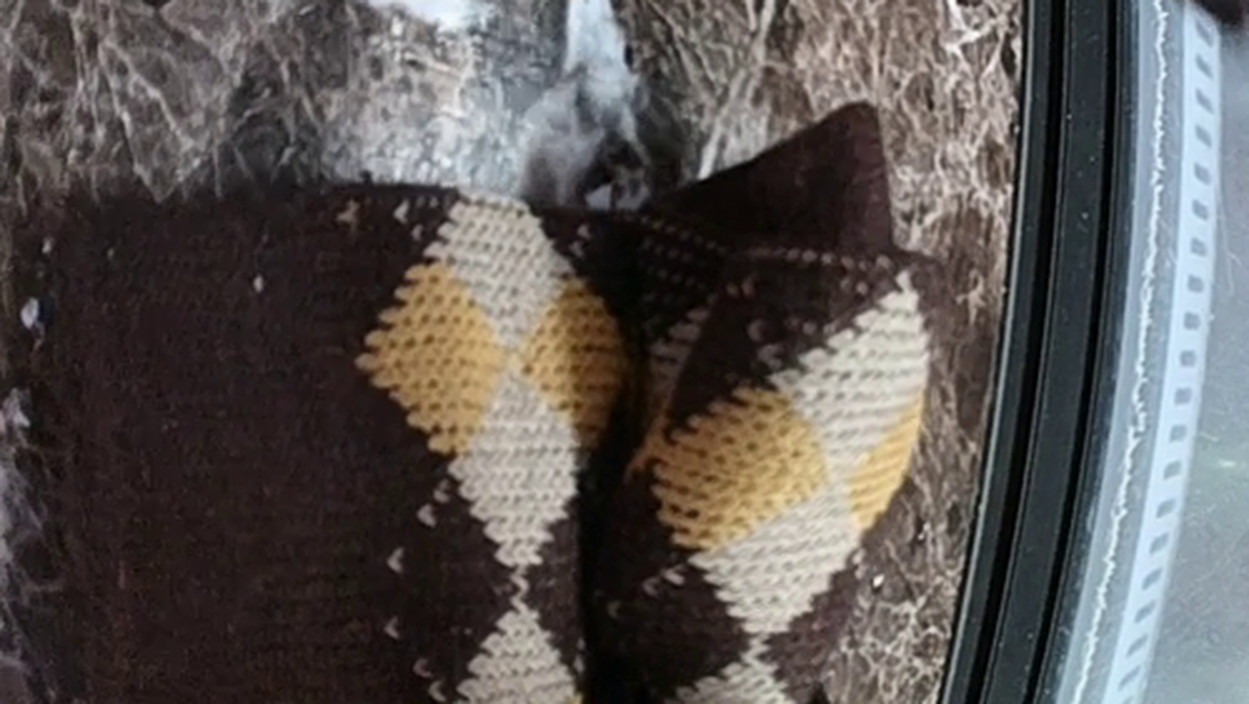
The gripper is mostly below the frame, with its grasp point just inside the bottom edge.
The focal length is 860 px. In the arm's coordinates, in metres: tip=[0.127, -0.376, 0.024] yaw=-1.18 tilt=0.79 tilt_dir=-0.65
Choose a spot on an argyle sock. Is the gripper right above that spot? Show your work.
Argyle sock: pixel (556, 487)
Going straight down, the gripper lands at: (654, 649)
Error right in the picture ≈ -0.024 m
Error up in the picture ≈ 0.034 m
Picture right, in the arm's axes = (cos(yaw), sin(yaw)) = (cos(-1.18), sin(-1.18)) = (0.381, -0.925)
Picture up, in the arm's axes = (-sin(yaw), cos(yaw)) = (0.925, 0.381)
Move = error right × picture right + error up × picture up = -0.024 × (0.381, -0.925) + 0.034 × (0.925, 0.381) = (0.022, 0.035) m
Goal = tip + move = (0.127, -0.376) + (0.022, 0.035) = (0.149, -0.341) m
Length of the move = √(0.022² + 0.035²) = 0.041 m
Lined up (within 0.02 m)? 0.041 ≥ 0.02, so no
